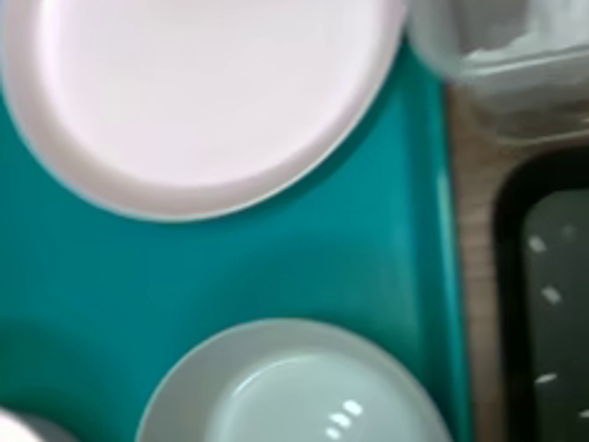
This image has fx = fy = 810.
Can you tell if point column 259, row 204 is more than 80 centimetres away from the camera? no
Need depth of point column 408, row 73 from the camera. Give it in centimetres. Looks like 33.1 centimetres.
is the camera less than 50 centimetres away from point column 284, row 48 yes
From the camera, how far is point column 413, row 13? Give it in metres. It's 0.231 metres away.
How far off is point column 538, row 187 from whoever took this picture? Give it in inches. That's 12.4 inches.
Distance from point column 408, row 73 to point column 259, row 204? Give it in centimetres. About 8.1 centimetres.
